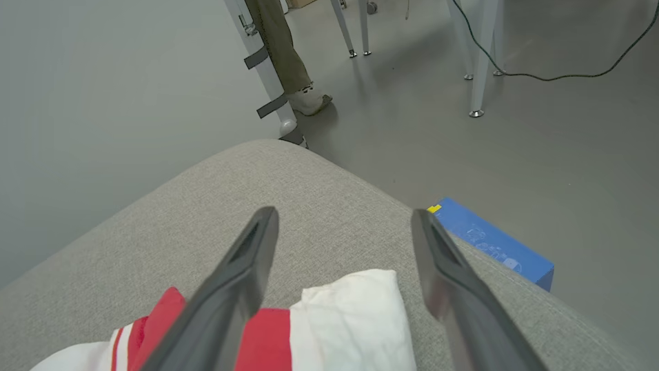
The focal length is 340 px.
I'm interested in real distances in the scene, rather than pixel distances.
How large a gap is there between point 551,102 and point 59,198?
145.6 centimetres

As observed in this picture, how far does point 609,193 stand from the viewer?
2.722 feet

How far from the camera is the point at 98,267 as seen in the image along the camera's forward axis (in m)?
0.31

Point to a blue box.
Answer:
(492, 244)

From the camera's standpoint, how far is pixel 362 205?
288 mm

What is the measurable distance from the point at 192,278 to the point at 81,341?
8.9 cm

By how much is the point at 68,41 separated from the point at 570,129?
125.8cm

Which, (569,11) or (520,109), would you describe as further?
(569,11)

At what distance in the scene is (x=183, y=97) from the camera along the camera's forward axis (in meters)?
0.59

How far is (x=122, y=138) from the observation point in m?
0.56

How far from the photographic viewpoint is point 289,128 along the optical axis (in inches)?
29.30

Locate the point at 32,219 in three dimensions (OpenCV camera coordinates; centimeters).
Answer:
(-47.8, 5.5, 53.5)

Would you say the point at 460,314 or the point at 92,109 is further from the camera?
the point at 92,109

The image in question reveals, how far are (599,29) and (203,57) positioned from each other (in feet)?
5.74

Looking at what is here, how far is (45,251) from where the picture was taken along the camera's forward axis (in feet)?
1.85

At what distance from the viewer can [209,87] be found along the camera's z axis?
606 mm

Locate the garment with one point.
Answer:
(347, 347)

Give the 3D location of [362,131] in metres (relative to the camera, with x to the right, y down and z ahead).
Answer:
(0.143, -0.232, 1.455)

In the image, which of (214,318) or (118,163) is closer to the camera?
(214,318)
